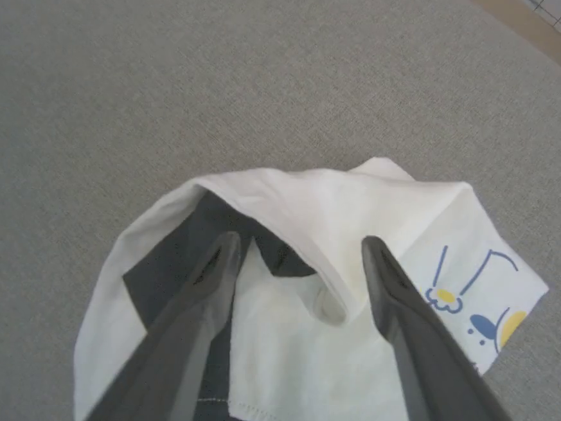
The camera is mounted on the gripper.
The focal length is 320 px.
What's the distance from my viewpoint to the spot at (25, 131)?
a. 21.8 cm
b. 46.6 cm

a.

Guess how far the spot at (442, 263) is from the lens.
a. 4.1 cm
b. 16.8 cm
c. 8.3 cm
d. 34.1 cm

b.

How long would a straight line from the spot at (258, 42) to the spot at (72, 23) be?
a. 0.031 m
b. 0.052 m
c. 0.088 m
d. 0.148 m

d.

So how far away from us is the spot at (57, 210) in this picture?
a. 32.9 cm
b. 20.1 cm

b.

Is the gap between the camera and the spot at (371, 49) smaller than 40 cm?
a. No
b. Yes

b.

